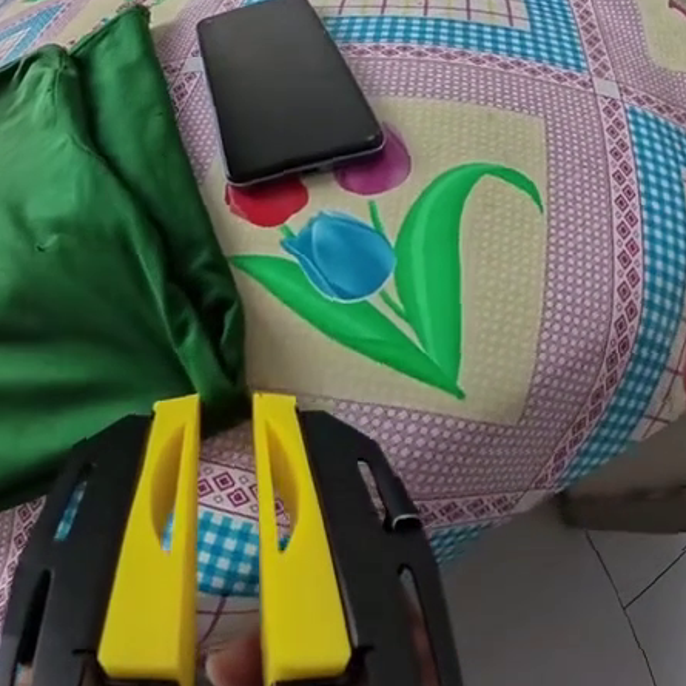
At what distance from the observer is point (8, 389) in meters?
0.208

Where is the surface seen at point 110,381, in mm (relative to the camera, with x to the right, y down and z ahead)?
(-125, 18, 210)

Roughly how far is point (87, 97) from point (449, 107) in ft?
0.881

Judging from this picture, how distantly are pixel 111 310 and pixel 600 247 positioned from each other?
10.88 inches

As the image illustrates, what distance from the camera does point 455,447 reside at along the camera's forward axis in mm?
207

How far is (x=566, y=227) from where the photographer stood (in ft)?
0.772

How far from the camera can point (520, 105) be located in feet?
0.865

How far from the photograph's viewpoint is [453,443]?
207mm

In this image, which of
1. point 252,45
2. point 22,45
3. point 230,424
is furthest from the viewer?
point 22,45

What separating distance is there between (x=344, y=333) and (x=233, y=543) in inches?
4.60

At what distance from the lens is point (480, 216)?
0.236 metres

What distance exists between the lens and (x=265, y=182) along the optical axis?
0.809 ft

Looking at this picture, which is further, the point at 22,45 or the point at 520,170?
the point at 22,45

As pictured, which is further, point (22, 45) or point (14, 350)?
point (22, 45)

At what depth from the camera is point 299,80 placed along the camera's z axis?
26.3cm

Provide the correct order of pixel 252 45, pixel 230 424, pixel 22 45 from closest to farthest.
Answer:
pixel 230 424 → pixel 252 45 → pixel 22 45

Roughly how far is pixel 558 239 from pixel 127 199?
0.240m

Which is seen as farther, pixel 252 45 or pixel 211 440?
pixel 252 45

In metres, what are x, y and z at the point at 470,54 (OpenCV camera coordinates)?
(0.102, -0.208, 0.281)

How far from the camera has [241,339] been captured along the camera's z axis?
20.0cm

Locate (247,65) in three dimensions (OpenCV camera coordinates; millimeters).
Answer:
(-56, -199, 274)

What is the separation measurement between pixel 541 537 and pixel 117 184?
1090mm

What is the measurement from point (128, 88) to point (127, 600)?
34.9 cm
